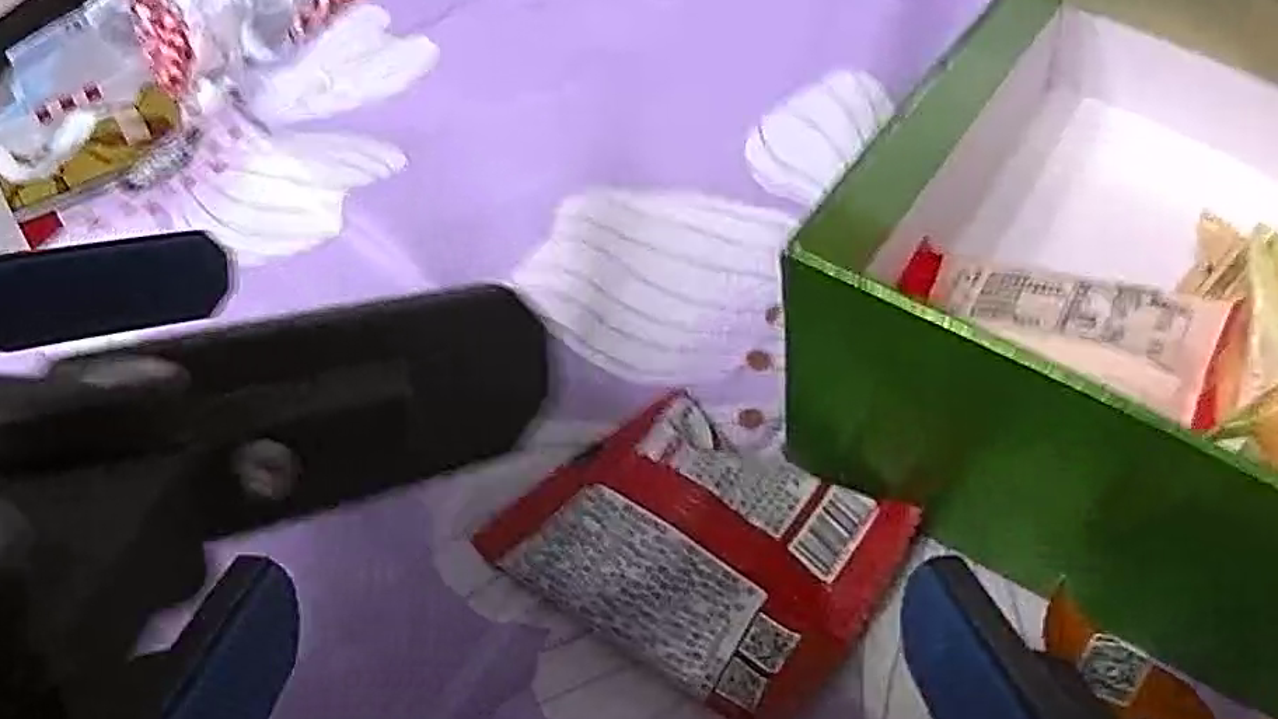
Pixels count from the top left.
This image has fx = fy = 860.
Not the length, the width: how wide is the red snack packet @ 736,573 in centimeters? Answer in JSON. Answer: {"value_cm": 5.1}
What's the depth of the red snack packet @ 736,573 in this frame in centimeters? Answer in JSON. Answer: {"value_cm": 17.1}
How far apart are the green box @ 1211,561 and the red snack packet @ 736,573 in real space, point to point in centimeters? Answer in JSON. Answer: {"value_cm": 9.5}
